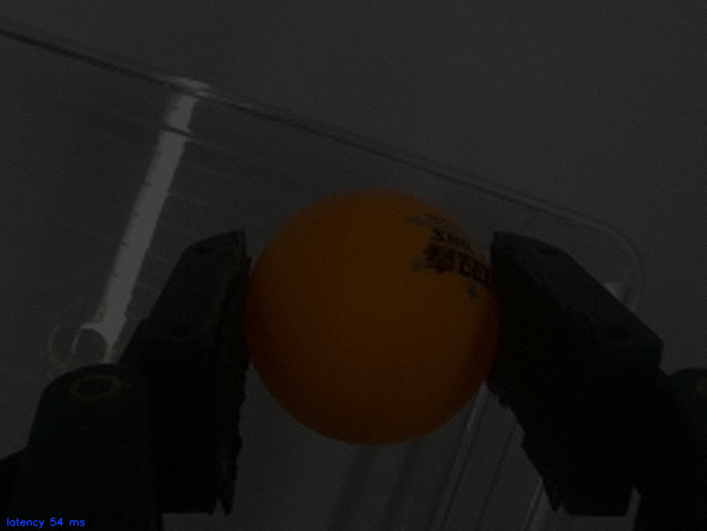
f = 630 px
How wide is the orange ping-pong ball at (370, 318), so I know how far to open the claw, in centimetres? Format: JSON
{"value_cm": 3.4}
